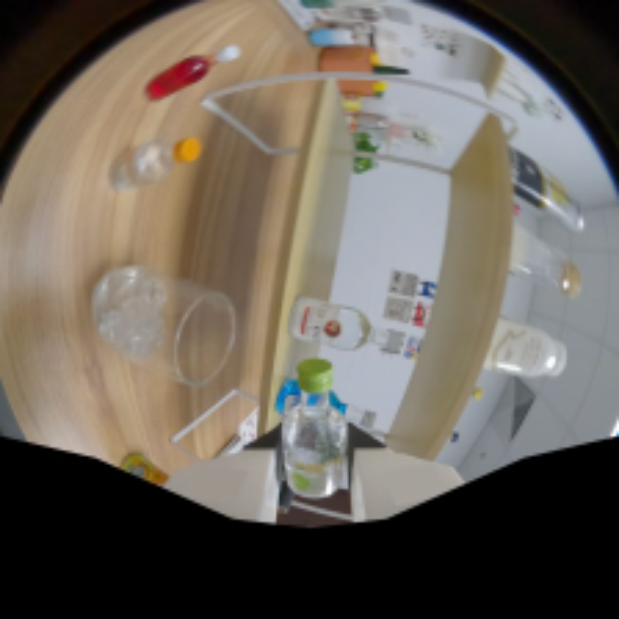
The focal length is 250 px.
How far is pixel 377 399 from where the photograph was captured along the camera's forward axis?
210.0 cm

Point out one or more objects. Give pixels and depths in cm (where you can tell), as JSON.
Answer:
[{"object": "wooden board", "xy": [476, 277], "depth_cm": 17.8}, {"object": "small clear bottle", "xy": [313, 435]}, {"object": "orange bottle", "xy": [346, 62]}, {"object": "yellow cap", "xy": [189, 150], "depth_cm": 11.8}, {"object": "clear container", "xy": [531, 352]}, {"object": "clear pitcher", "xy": [136, 313]}]

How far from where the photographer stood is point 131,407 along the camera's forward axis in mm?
209

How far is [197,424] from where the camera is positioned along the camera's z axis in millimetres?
346

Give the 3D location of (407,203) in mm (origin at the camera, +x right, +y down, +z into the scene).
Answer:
(807, -892, 1733)

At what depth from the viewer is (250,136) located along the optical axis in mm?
296

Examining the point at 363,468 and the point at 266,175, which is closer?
the point at 363,468

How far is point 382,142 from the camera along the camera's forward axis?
129.3 centimetres

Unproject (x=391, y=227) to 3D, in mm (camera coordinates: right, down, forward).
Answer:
(663, -680, 1813)

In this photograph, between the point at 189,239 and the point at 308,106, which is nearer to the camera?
the point at 189,239

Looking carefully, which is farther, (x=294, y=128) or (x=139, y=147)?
(x=294, y=128)

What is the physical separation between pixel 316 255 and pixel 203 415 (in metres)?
0.329

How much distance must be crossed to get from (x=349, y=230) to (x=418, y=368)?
1764 millimetres

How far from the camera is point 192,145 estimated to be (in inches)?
4.62

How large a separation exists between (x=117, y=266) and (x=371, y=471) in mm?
251

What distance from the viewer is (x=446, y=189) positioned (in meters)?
1.608

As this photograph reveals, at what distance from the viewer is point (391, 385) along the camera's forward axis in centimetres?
204.0

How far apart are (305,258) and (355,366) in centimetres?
200.8
